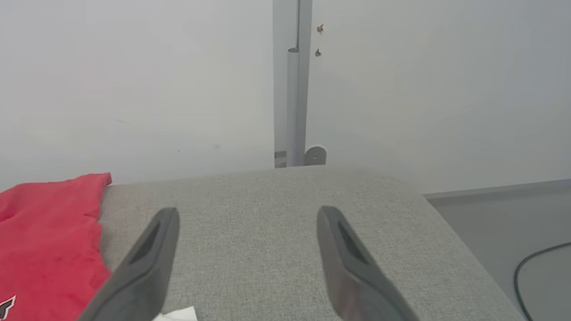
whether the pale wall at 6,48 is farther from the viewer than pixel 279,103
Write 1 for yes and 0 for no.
0
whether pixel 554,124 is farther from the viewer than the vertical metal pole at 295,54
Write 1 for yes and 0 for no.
1
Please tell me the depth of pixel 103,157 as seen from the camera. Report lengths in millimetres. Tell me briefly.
From the lens, pixel 103,157 is about 538 millimetres away.
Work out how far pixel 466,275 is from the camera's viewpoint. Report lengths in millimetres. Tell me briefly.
In this image, the depth of pixel 466,275 is roughly 322 millimetres.
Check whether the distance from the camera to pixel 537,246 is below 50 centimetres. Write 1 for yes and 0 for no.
0
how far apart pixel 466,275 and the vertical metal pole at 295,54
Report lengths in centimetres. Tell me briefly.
Going straight from pixel 466,275 to the vertical metal pole at 295,54 covers 39.9 centimetres.
